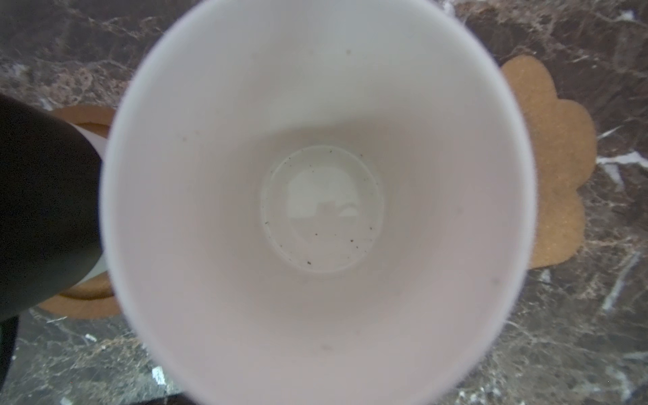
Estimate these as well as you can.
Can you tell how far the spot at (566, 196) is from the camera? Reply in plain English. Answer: The spot at (566, 196) is at a depth of 5.6 inches.
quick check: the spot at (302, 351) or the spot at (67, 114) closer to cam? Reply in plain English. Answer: Between the spot at (302, 351) and the spot at (67, 114), the one more in the foreground is the spot at (302, 351).
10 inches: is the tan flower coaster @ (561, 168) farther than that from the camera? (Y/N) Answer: N
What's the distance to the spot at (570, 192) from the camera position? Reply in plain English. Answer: Relative to the camera, the spot at (570, 192) sits at a depth of 5.6 inches.
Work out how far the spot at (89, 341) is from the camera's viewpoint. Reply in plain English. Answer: The camera's distance to the spot at (89, 341) comes out to 5.4 inches.
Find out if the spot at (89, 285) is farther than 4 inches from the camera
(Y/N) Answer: Y
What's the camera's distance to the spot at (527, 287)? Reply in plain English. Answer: The spot at (527, 287) is at a depth of 5.8 inches.
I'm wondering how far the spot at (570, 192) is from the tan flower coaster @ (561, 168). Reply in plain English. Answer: The tan flower coaster @ (561, 168) and the spot at (570, 192) sit about 0.6 inches from each other.
